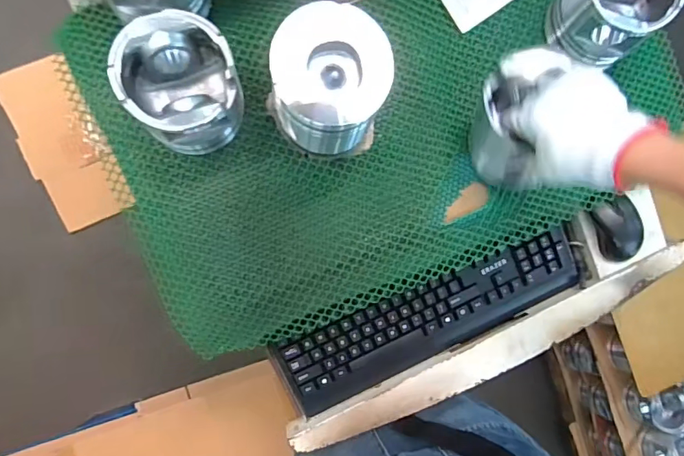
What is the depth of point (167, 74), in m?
0.45
